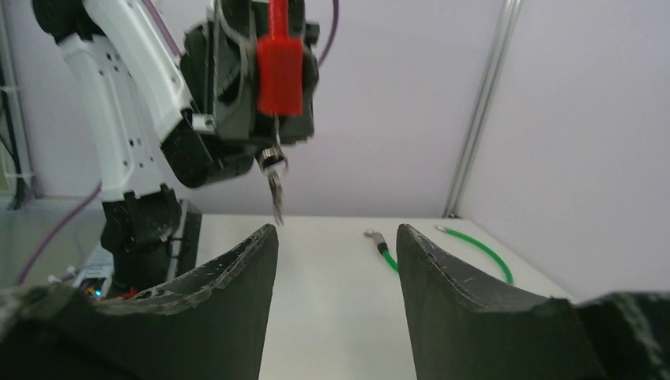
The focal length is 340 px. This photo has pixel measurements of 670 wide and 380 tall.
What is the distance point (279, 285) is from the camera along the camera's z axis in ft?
1.821

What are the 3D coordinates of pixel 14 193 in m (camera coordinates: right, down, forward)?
(-0.627, 0.006, 0.652)

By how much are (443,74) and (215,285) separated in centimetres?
89.2

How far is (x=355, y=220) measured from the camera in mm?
835

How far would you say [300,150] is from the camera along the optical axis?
2.688 feet

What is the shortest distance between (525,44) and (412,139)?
13.60 inches

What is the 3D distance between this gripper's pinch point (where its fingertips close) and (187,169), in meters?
0.232

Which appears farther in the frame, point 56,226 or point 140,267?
point 56,226

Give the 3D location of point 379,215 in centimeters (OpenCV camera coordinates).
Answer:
(11.8, 7.1, 96.3)

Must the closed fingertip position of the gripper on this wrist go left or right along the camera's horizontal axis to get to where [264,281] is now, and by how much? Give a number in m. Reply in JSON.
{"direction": "left", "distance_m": 0.025}

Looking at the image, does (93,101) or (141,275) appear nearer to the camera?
(93,101)

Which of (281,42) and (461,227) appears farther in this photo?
(461,227)

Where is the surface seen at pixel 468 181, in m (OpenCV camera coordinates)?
(0.373, -0.025, 0.974)

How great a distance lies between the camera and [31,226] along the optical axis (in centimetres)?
59.5

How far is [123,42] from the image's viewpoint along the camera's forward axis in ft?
1.150

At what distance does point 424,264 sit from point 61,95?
801 mm

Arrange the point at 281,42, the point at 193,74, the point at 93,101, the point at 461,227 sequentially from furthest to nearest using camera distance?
1. the point at 461,227
2. the point at 93,101
3. the point at 193,74
4. the point at 281,42

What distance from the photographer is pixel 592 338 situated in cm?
3.8

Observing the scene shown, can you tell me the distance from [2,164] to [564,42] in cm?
116.5

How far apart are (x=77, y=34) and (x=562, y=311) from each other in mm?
503

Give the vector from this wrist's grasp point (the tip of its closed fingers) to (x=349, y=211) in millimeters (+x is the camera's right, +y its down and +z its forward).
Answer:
(32, 40, 778)

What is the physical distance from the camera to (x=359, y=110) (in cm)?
82.7

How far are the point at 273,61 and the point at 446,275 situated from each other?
4.18 inches

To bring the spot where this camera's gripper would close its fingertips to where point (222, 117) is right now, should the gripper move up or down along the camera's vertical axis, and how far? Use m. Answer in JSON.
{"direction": "up", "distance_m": 0.061}

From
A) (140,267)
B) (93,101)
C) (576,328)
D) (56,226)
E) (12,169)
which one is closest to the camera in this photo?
(576,328)

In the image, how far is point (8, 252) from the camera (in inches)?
20.61

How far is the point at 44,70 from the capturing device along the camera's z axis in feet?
2.028
